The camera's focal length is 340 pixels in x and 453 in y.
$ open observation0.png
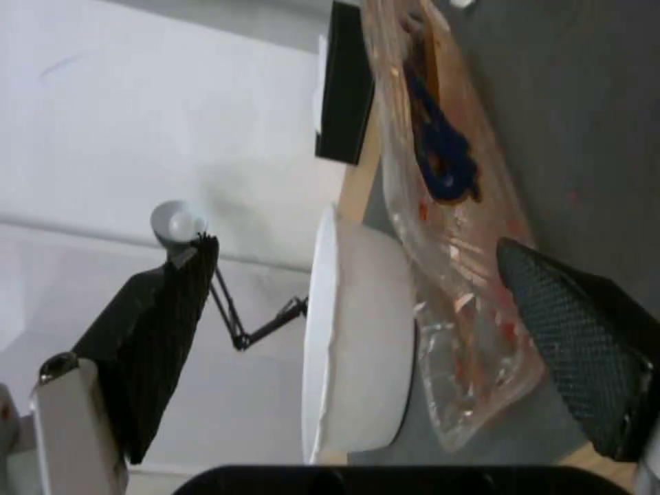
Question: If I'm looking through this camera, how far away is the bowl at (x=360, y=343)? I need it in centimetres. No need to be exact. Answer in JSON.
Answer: {"value_cm": 31}

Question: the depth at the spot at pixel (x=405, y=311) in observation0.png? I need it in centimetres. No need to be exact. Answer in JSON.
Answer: {"value_cm": 33}

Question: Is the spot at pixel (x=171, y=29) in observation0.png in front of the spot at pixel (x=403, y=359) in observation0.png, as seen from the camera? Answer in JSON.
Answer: {"value": false}

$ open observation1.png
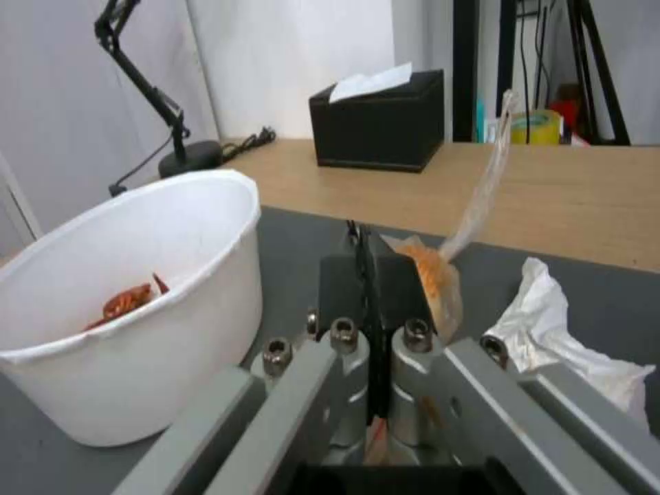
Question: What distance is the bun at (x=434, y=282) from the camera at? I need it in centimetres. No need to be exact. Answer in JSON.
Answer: {"value_cm": 26}

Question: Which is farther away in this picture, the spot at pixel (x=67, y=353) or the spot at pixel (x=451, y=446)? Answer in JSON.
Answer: {"value": "spot at pixel (x=67, y=353)"}

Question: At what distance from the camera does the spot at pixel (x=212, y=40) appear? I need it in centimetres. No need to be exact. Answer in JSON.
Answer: {"value_cm": 85}

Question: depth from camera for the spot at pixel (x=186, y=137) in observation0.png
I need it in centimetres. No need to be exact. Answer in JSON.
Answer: {"value_cm": 84}

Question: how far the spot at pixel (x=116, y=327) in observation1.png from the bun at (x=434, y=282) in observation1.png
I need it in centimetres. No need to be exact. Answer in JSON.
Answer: {"value_cm": 22}

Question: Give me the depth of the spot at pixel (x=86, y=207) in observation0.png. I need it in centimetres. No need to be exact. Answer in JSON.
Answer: {"value_cm": 96}

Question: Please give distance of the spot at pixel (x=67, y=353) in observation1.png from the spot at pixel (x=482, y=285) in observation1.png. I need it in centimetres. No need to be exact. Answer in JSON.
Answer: {"value_cm": 32}

